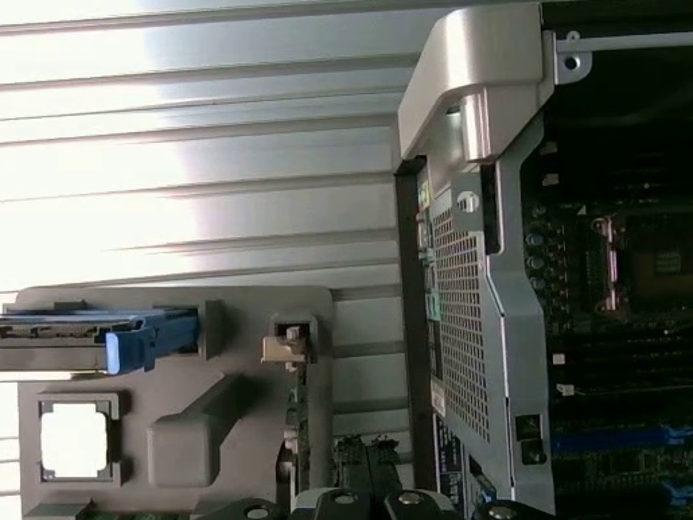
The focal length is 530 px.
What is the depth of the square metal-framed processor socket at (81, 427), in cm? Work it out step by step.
Real size ≈ 6.2 cm
Edges: (81, 394), (83, 486)
Apparent size = √((83 − 81)² + (486 − 394)²) = 92 px
Distance = focal length × real size / apparent size = 530 × 6.2 / 92 = 35.7 cm
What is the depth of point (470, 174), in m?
0.22
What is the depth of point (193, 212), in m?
0.37
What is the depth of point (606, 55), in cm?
21.0
